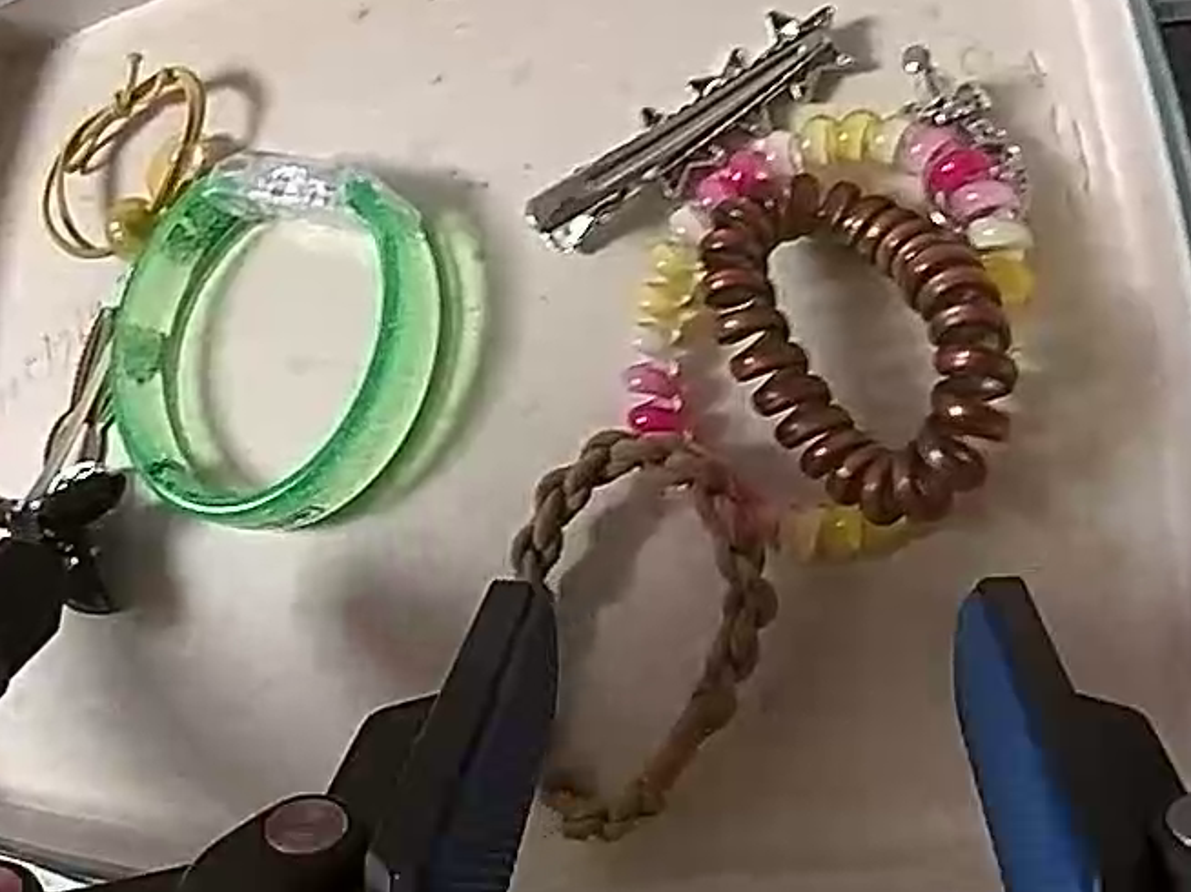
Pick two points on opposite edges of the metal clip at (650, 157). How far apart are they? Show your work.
Real size ≈ 6.1 cm
Opposite edges: (544, 235), (833, 26)
Apparent size = √((833 - 544)² + (235 - 26)²) = 357 px
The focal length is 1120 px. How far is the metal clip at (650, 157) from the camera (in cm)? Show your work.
Depth = focal length × real size / apparent size = 1120 × 6.1 / 357 = 19.1 cm
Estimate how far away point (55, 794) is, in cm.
19.4
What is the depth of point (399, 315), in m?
0.186
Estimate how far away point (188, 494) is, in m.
0.192
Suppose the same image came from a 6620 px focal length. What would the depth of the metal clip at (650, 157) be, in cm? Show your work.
Depth = focal length × real size / apparent size = 6620 × 6.1 / 357 = 113.1 cm
